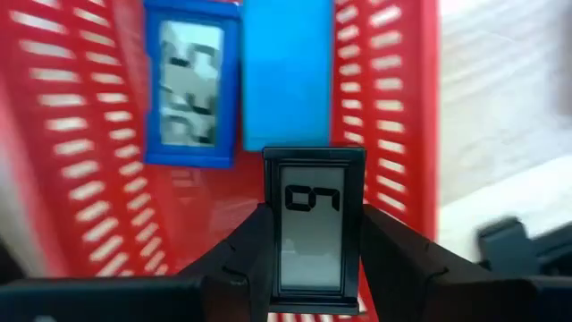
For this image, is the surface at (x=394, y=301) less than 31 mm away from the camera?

no

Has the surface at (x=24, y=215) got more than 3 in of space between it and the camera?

yes

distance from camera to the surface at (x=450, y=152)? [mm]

approximately 147 mm

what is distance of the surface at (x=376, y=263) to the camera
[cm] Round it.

approximately 8 cm

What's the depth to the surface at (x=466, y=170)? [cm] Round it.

approximately 15 cm

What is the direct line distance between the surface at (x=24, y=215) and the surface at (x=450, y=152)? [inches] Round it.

approximately 8 in

